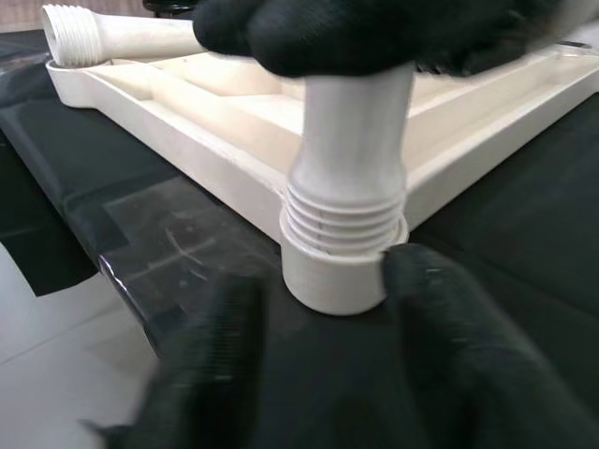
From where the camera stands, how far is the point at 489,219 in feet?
0.646

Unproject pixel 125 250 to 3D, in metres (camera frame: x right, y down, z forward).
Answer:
(-0.080, 0.010, 0.172)

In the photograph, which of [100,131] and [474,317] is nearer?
[474,317]

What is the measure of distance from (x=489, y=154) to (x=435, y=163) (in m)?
0.057

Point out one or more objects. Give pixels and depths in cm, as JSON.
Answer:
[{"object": "corner socket", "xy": [333, 275], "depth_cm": 12.5}]

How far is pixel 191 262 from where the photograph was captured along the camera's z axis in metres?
0.167

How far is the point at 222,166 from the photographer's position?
18.2 cm

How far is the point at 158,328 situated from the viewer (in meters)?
0.137

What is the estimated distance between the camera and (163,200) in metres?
0.206

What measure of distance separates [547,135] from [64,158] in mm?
332

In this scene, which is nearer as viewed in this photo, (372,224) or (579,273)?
(372,224)

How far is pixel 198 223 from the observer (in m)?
0.190

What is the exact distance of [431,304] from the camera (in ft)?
0.225

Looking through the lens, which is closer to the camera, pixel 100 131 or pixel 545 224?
pixel 545 224

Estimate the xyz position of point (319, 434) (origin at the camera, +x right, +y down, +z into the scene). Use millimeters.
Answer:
(4, 50, 93)

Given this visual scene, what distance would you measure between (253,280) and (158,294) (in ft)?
0.265

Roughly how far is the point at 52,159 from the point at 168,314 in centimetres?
16.2

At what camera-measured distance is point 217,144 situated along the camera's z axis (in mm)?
246
